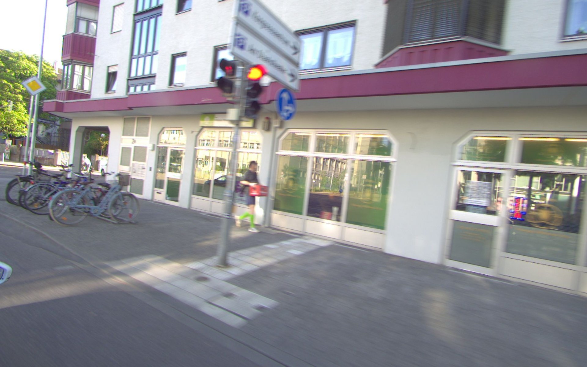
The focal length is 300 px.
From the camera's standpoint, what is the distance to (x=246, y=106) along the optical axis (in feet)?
15.4

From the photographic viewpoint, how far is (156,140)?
1223 cm

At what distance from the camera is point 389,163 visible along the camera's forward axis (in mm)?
7428

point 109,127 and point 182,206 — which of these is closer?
point 182,206

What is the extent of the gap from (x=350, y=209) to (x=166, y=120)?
8.36m

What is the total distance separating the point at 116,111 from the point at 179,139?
2.66m

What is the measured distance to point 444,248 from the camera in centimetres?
671

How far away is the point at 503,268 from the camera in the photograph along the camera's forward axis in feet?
20.2

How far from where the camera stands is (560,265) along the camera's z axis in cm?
571

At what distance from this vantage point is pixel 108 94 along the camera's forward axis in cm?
1431

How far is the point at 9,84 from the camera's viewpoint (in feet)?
110

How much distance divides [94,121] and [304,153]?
12.2 metres

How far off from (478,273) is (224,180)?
11.0m

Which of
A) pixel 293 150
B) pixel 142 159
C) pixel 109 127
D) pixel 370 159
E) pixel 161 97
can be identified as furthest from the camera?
pixel 109 127

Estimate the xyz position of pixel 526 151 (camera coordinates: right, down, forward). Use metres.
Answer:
(4.63, -0.77, 6.02)

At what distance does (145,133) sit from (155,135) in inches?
26.0

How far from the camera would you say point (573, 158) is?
223 inches

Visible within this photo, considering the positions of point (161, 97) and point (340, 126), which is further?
point (161, 97)

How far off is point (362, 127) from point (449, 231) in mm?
3137

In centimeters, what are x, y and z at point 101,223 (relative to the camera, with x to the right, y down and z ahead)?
(-443, 70, 690)

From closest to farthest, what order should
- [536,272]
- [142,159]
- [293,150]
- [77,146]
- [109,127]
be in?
1. [536,272]
2. [293,150]
3. [142,159]
4. [109,127]
5. [77,146]

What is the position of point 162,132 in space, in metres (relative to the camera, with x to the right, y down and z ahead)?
(-5.34, -2.29, 12.17)

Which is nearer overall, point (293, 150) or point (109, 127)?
point (293, 150)
